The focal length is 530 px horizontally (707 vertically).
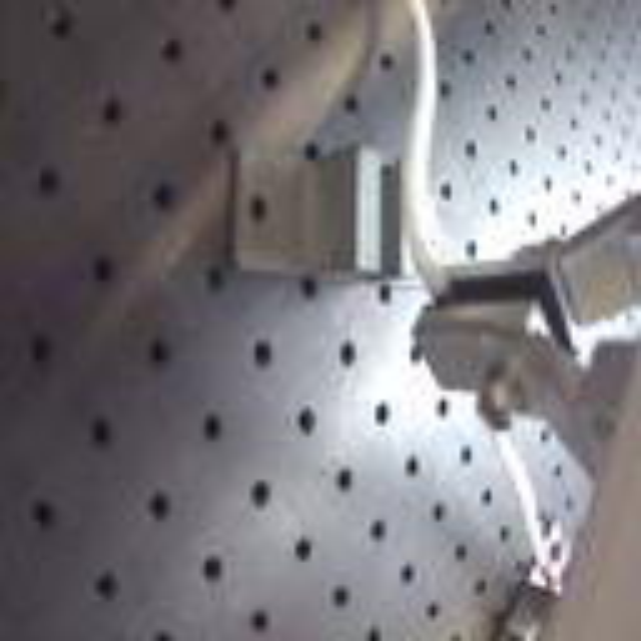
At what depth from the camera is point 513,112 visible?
25.1 cm

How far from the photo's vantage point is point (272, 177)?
0.547 ft

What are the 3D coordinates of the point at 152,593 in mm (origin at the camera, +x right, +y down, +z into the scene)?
(-53, 62, 149)

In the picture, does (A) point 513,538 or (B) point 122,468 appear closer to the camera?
(B) point 122,468

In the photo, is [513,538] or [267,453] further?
[513,538]

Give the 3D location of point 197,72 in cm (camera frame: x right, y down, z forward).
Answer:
(-4.0, -5.9, 15.4)

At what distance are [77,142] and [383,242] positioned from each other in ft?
0.314

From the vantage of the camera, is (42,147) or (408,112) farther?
(408,112)

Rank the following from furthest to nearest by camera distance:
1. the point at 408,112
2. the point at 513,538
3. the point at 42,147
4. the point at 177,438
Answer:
1. the point at 513,538
2. the point at 408,112
3. the point at 177,438
4. the point at 42,147

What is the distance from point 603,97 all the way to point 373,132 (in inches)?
8.77

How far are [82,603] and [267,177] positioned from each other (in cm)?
11.4

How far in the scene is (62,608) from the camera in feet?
0.433

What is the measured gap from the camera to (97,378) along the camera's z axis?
139mm

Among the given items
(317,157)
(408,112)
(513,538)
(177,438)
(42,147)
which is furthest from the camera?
(513,538)

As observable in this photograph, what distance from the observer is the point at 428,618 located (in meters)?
0.221

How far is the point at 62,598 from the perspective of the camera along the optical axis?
0.132 m

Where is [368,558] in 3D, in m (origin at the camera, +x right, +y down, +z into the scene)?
(0.017, 0.069, 0.199)

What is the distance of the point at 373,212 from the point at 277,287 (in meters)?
0.037

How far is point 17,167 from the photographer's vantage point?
124 mm

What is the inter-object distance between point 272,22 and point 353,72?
3.6cm

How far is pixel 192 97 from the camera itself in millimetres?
153

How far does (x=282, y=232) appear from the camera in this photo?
169 mm

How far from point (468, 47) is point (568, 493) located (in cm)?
20.5
